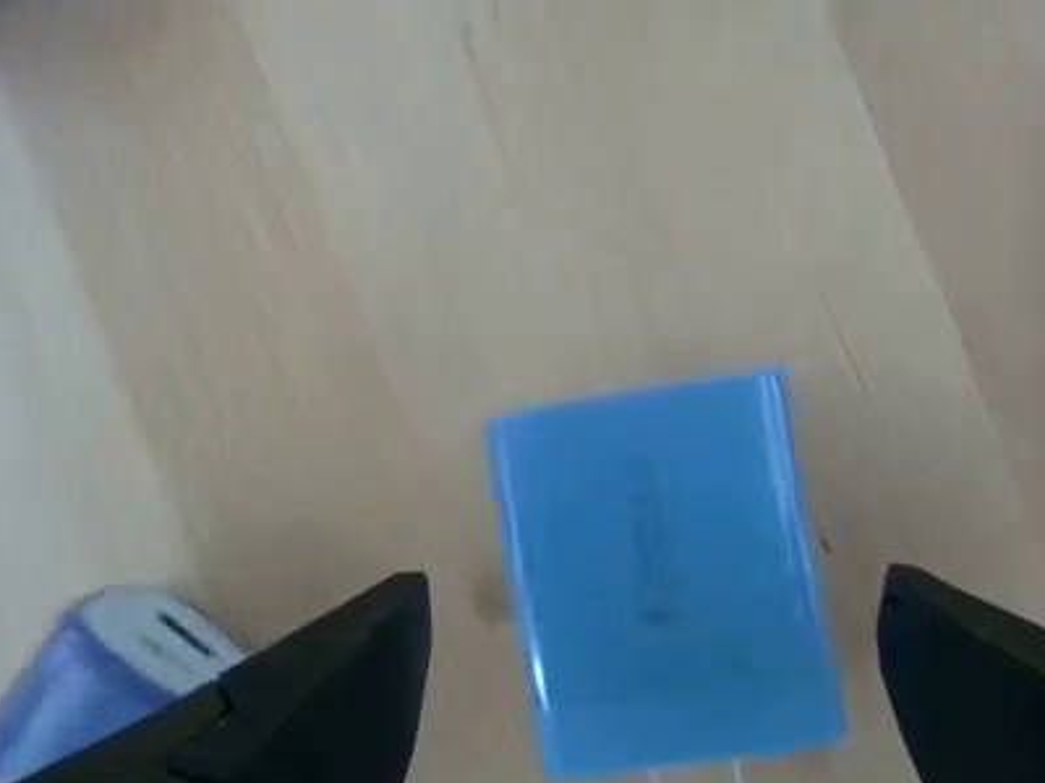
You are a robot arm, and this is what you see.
With image rows numbered from the top starting at zero, is the row number of the light blue charger near (662, 567) smaller than that of the lavender charger near (92, 685)?

yes

If the light blue charger near (662, 567) and the lavender charger near (92, 685) traded places in a tray, with the lavender charger near (92, 685) moving to where the light blue charger near (662, 567) is, which way in the image would the lavender charger near (92, 685) move, left or right?

right

Does the lavender charger near (92, 685) appear somewhere other than right of the photo's centre?

yes

If this image were a map with north pointing up, which of the light blue charger near (662, 567) or the lavender charger near (92, 685) would lie further north?

the light blue charger

